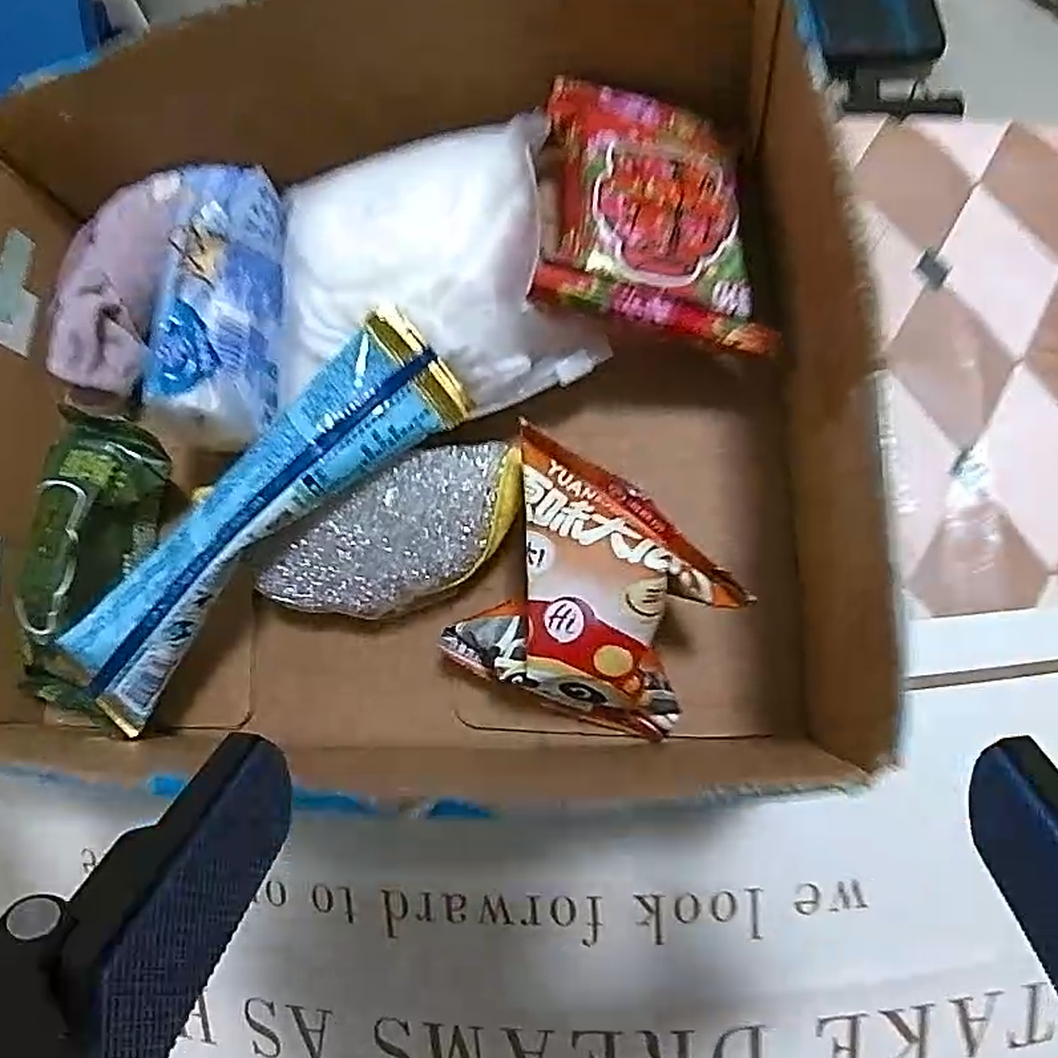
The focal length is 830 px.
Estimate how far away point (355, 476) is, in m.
0.239
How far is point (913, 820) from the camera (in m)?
0.257
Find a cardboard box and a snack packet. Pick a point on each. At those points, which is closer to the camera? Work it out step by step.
Cardboard box: at (762, 453), depth ≈ 27.8 cm
Snack packet: at (606, 556), depth ≈ 21.1 cm
Comparison: 21.1 < 27.8
Closer: snack packet
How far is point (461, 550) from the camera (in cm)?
25.0
